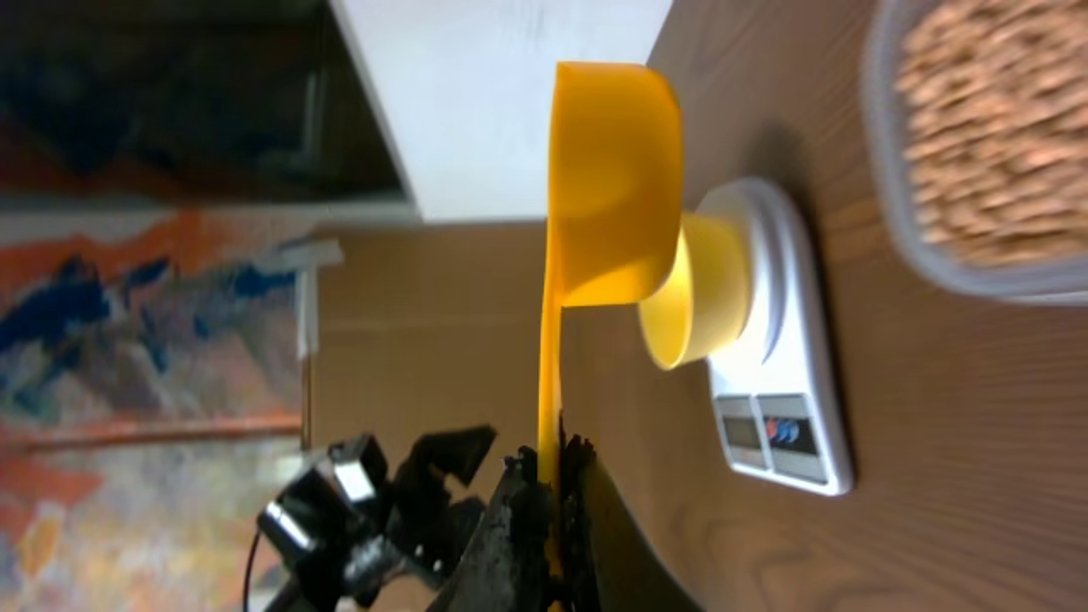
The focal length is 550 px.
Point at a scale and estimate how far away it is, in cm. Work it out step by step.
Position in the image: (772, 385)
Edges: (737, 181), (791, 484)
Size in pixels = sqrt((791 - 737)**2 + (484 - 181)**2) = 308 px
True size ~ 21.2 cm
Distance = focal length * true size / size in pixels = 550 * 21.2 / 308 = 37.9 cm
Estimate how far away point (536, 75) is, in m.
0.711
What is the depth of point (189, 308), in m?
1.140
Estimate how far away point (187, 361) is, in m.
1.121
